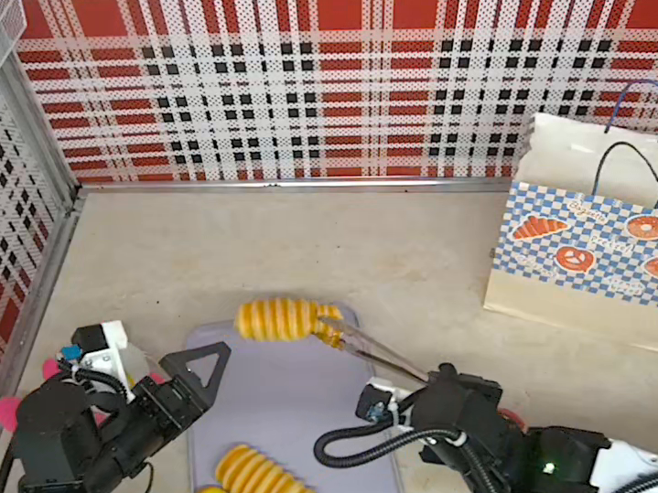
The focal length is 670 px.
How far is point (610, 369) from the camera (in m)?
0.982
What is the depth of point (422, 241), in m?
1.165
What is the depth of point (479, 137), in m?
1.231
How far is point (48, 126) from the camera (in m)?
1.157
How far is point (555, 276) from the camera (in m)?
0.955
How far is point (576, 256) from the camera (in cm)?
92.0
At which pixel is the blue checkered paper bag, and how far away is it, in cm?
(614, 228), 86.5 cm
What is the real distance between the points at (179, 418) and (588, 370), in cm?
61.8
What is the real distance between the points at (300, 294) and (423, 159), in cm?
37.4
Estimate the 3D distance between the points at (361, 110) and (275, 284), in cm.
34.1
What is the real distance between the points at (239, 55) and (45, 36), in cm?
29.5
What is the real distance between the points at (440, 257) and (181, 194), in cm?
50.0
